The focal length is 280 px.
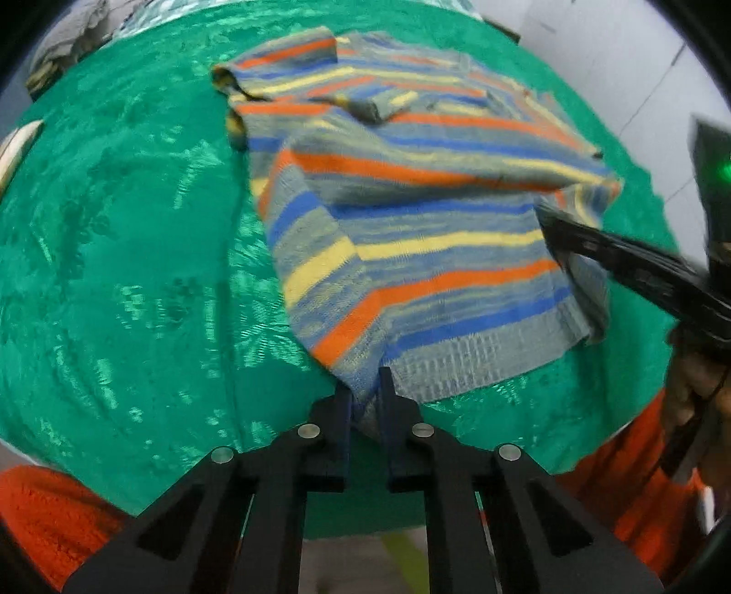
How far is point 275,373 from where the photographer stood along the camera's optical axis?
0.396 ft

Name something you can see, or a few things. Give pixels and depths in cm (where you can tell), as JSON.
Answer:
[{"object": "green bedspread", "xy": [114, 229]}, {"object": "striped sweater", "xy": [411, 220], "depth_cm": 14.8}]

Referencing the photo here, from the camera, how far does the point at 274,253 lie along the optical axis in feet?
0.403

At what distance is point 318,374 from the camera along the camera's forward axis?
12.2 cm

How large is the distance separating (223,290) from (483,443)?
15.5cm

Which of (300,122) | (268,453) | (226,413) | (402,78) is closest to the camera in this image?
(268,453)

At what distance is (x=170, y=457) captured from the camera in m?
0.101

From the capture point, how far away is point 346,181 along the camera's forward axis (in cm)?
13.4

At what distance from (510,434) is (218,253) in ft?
0.606

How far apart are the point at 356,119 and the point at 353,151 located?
0.190 feet

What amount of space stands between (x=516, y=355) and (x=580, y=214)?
0.165 meters

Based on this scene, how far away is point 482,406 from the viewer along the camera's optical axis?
13.0 cm

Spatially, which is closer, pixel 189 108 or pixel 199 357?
pixel 199 357

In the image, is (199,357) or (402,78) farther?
(402,78)

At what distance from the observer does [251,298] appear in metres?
0.129

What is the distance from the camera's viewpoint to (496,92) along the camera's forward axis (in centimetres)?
25.1

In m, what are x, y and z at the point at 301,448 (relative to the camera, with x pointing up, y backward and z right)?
(-0.041, -0.070, -0.017)

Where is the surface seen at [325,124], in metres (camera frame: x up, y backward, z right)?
(0.099, -0.134, -0.021)
